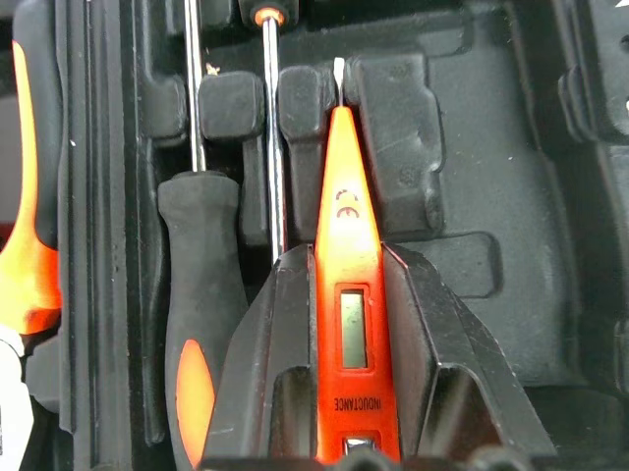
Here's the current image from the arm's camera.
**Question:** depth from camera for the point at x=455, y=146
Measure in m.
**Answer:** 0.114 m

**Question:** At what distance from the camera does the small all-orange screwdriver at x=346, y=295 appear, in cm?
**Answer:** 8.8 cm

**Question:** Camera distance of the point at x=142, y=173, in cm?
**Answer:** 10.4 cm

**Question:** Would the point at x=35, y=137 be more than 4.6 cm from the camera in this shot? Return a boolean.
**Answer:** true

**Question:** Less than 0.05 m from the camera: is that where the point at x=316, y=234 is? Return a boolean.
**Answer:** false

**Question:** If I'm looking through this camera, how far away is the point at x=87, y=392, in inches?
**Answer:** 3.9 in

